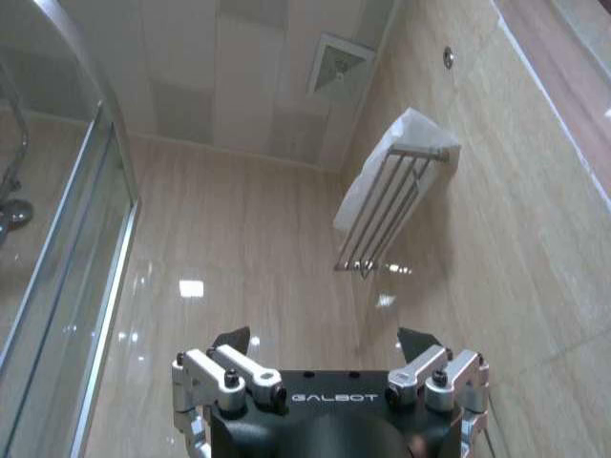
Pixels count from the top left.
<question>How far away from the viewer does the wall rack at (x=387, y=204) sit? Report lengths in cm. Digits only.</question>
<answer>111.6</answer>
<question>Of the spot at (x=540, y=356) and the spot at (x=94, y=67), which has the smaller depth?</question>
<answer>spot at (x=540, y=356)</answer>
<question>What's the camera depth reading for the spot at (x=417, y=196)? Report lengths in cm. Digits only.</question>
<answer>107.9</answer>
<question>What's the distance from my viewpoint to the spot at (x=27, y=309)? Report lengths in cm. Digits only.</question>
<answer>75.2</answer>
<question>The spot at (x=216, y=280) further away than the spot at (x=101, y=330)? Yes or no?</question>
<answer>Yes.</answer>
<question>From where this photo was taken, how far away is the spot at (x=155, y=23)? Report lengths in cm. Digits only.</question>
<answer>133.0</answer>
